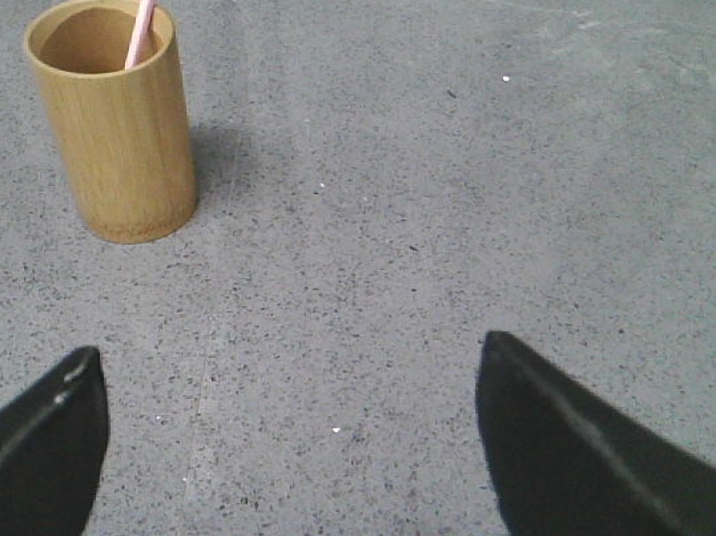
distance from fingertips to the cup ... 0.253 m
